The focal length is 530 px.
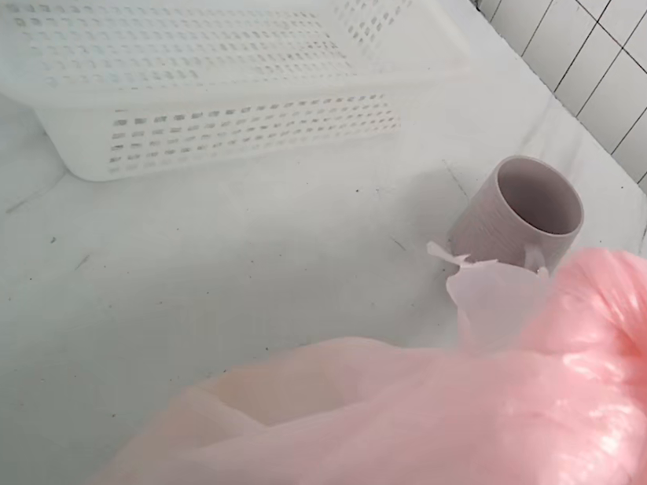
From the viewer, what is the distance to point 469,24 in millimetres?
748

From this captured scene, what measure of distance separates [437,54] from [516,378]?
48.6 centimetres

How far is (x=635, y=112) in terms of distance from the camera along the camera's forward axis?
0.661 meters

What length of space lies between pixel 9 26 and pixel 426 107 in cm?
34.8

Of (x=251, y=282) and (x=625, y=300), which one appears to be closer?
(x=625, y=300)

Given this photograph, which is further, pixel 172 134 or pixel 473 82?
pixel 473 82

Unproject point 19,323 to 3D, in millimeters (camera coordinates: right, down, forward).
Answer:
(-157, 42, 381)

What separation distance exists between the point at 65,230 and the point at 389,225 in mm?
222

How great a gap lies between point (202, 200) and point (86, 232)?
0.073 metres

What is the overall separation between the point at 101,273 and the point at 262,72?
0.241m

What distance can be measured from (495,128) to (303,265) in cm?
31.3

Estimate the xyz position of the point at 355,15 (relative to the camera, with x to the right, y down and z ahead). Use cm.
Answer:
(3.9, -23.6, 60.7)

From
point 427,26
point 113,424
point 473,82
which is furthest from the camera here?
point 473,82

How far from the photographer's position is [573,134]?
2.165ft

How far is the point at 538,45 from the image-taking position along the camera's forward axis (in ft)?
2.537

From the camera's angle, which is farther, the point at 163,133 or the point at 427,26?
the point at 427,26

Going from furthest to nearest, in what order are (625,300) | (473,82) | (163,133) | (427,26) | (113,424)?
1. (473,82)
2. (427,26)
3. (163,133)
4. (113,424)
5. (625,300)

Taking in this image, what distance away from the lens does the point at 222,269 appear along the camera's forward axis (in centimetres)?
42.7

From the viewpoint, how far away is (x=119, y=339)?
0.385 meters

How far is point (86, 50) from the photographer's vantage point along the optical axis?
1.676 ft

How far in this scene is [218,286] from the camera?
1.373ft

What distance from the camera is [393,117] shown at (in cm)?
52.8

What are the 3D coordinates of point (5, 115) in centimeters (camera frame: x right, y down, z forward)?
(-19.9, -8.2, 46.2)
